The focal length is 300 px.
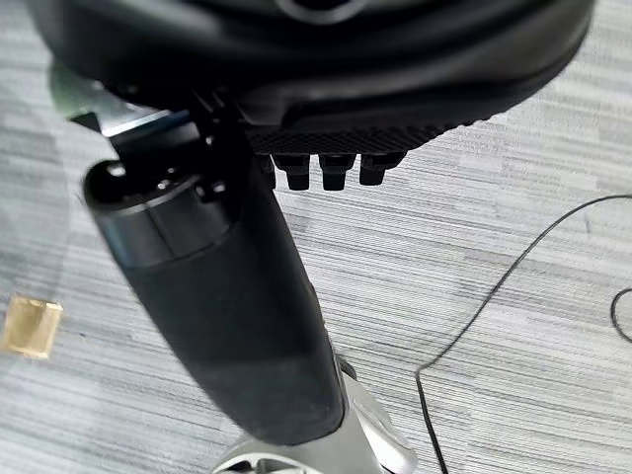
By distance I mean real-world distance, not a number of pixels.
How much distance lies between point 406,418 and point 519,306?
12.85 inches

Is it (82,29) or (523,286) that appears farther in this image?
(523,286)

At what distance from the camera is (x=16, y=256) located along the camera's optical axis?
2.297ft

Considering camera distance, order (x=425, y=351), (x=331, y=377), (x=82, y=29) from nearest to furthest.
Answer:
1. (x=82, y=29)
2. (x=331, y=377)
3. (x=425, y=351)

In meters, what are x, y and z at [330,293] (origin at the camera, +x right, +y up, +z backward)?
(0.034, -0.102, -0.651)

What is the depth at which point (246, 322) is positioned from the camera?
68 millimetres

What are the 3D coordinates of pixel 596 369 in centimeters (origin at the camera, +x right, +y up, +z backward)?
(56.1, -24.4, -58.5)

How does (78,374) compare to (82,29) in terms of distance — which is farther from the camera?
(78,374)

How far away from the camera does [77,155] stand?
2.460 feet

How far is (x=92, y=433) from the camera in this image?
2.017 feet

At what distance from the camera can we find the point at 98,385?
0.633 metres

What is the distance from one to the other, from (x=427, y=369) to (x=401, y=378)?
0.055m

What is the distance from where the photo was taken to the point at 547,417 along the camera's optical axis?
1.894 feet

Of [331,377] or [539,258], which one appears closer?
[331,377]

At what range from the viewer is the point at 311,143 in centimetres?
7.9

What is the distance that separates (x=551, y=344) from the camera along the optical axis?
1.967 feet

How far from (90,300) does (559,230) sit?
3.430ft

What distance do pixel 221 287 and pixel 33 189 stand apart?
0.971 meters

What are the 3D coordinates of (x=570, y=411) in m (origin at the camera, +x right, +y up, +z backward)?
(0.500, -0.321, -0.577)

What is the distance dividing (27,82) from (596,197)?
4.849ft

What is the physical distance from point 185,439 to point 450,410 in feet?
1.762

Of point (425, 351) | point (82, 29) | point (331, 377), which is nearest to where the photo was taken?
point (82, 29)

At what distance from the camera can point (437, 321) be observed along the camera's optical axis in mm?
622
